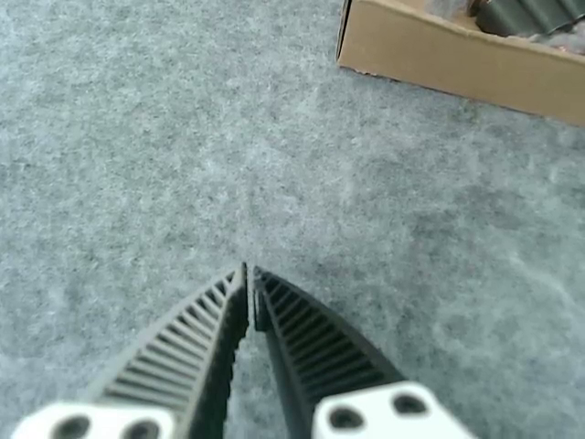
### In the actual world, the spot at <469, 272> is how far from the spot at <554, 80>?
3.5 inches

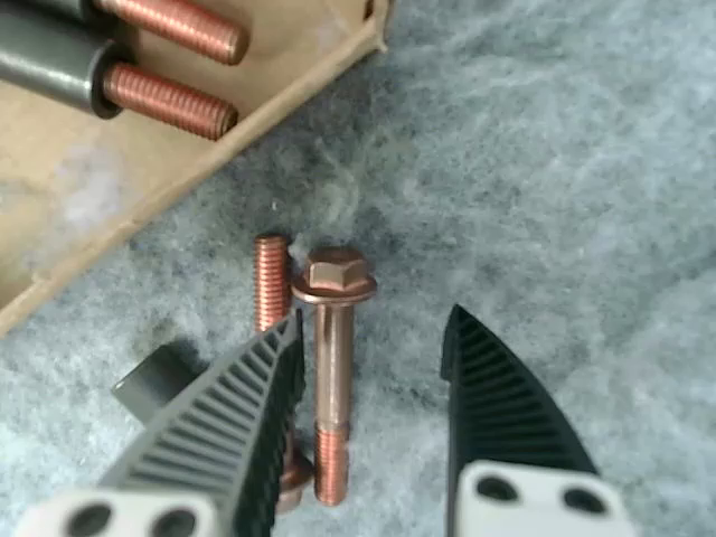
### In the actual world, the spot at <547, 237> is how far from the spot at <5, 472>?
7.8 inches

